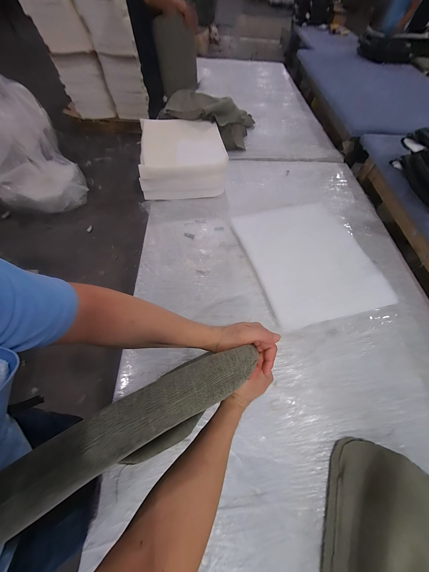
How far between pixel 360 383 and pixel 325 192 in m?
0.946

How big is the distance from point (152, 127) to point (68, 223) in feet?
4.258

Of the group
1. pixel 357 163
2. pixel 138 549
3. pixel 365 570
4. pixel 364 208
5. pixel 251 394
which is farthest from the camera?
pixel 357 163

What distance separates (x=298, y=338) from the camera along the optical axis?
665 millimetres

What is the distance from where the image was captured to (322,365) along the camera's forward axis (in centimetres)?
63.9

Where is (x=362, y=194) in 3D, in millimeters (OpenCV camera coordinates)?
(830, -518, 1057)

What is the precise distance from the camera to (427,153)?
2.707 feet

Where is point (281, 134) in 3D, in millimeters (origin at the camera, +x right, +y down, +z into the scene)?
(480, -1095, 1353)

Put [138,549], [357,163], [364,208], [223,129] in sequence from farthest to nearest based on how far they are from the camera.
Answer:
[357,163], [223,129], [364,208], [138,549]

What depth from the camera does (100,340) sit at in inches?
12.00

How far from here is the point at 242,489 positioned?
0.485m

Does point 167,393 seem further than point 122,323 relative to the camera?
No

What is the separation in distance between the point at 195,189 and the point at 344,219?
764 millimetres

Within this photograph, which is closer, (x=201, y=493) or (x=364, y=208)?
(x=201, y=493)

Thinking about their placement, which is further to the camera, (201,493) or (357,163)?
(357,163)

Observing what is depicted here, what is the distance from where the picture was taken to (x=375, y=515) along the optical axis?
448 mm

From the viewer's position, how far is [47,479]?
0.206 m

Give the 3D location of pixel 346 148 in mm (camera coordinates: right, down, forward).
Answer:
(854, -885, 1213)

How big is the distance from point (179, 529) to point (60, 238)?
2104mm

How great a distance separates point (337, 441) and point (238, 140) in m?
1.563

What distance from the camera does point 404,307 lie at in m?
0.713

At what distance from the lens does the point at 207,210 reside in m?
0.964

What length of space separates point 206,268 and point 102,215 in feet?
5.263
